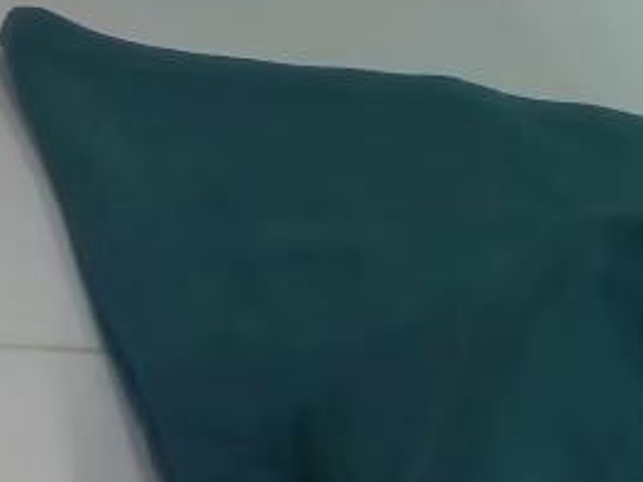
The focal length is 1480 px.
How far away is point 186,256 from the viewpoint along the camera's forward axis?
0.42 m

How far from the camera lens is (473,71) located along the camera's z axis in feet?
2.05

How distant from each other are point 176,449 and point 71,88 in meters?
0.18

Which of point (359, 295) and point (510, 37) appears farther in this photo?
point (510, 37)

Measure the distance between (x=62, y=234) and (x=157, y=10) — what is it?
0.18 m

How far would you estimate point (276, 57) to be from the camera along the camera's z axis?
57.5cm

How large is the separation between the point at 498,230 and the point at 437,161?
0.04m

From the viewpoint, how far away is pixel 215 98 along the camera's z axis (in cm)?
51.4

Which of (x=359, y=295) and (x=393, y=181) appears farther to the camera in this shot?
(x=393, y=181)

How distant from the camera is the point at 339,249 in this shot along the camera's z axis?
448 millimetres

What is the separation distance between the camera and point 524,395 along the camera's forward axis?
0.30 meters

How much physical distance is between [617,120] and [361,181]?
0.526 ft

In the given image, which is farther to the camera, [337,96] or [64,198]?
[337,96]

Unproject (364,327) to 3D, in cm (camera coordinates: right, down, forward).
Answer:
(1.2, 2.4, 41.4)

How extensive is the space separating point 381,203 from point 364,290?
0.192ft

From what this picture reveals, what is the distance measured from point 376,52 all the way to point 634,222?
0.30 meters

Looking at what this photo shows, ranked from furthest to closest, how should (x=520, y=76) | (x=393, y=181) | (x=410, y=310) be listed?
(x=520, y=76), (x=393, y=181), (x=410, y=310)

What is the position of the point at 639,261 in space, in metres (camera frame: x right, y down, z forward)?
(0.069, 0.005, 0.321)

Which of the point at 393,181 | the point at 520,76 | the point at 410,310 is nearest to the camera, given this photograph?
the point at 410,310

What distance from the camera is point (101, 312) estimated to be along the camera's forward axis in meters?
0.39

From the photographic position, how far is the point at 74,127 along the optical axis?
0.47 metres

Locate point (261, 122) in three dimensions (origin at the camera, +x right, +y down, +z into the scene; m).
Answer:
(-0.020, -0.041, 0.509)

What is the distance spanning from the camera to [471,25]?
0.67 meters
